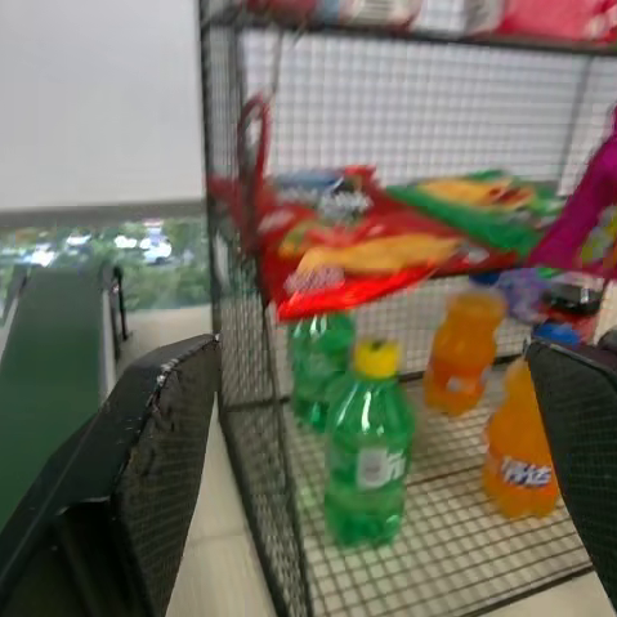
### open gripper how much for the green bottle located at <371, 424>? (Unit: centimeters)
Roughly 5.3 centimeters.

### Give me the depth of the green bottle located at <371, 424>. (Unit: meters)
That's 0.317 meters.

